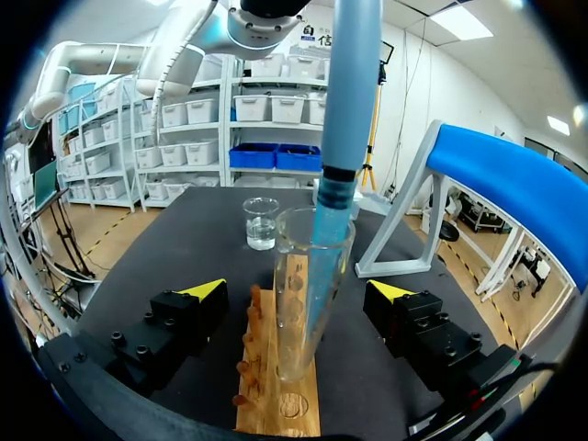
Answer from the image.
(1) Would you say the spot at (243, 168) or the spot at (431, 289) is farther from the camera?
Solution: the spot at (243, 168)
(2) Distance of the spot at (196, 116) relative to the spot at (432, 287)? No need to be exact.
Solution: 2.0 m
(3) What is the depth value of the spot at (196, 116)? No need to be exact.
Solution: 1.5 m
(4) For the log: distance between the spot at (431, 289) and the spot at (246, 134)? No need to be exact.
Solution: 2.3 m
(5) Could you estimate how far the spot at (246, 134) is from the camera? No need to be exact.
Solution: 2.1 m
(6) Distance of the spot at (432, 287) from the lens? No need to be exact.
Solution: 0.3 m
